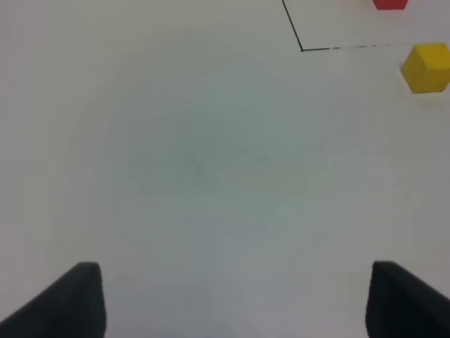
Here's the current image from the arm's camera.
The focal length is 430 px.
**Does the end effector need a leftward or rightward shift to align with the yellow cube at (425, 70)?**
Right.

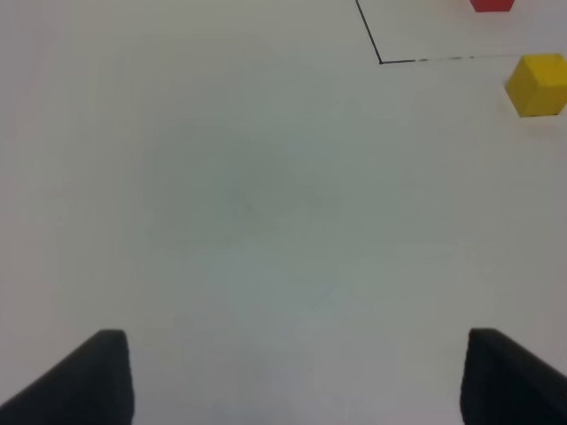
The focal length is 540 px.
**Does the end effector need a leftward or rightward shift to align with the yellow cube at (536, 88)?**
Right.

